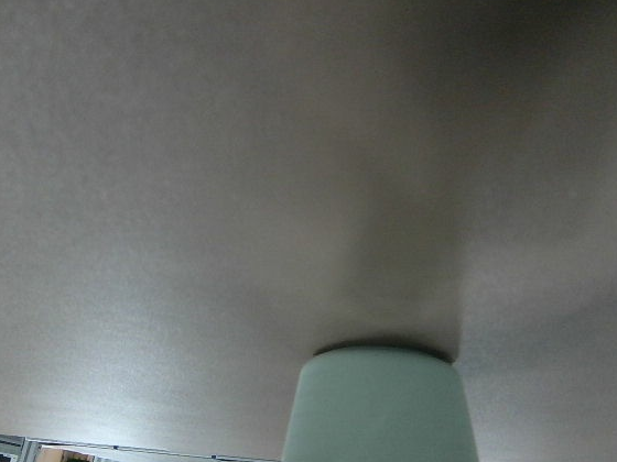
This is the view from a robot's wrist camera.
> what depth is the spot at pixel x=538, y=176 at
Report lengths in centimeters. No need to be exact. Answer in JSON.
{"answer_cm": 8}
> Quick one: depth of the spot at pixel x=335, y=112? Report lengths in centimeters. No need to be exact. Answer in JSON.
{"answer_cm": 7}
> I want to know how far the spot at pixel x=73, y=218 is from the camera. Report lengths in centimeters. No need to be exact. Answer in JSON.
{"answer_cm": 10}
> Judging by depth only, is the spot at pixel x=581, y=198 nearer to the viewer than the spot at pixel x=262, y=362? Answer in JSON.
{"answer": true}
> Need depth of the spot at pixel x=248, y=81 from the camera. Report lengths in centimeters. No need to be exact. Answer in JSON.
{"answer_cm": 6}
> the depth at the spot at pixel x=241, y=344? Report lengths in centimeters. No need to be exact. Answer in JSON.
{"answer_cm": 18}
> Measure the spot at pixel x=335, y=112 to the spot at pixel x=73, y=218, straight line. Report lengths in centimeters. No need to be exact. Answer in JSON.
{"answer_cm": 6}
